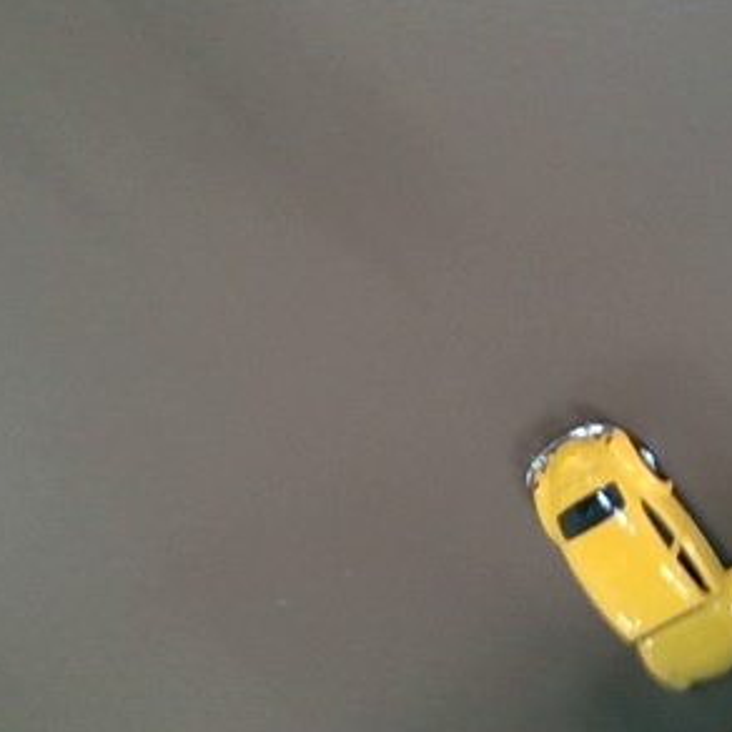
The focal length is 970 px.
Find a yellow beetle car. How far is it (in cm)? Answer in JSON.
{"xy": [685, 610], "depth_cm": 34.6}
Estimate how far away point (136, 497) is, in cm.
41.3
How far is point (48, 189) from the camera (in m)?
0.377
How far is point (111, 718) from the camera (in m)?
0.456
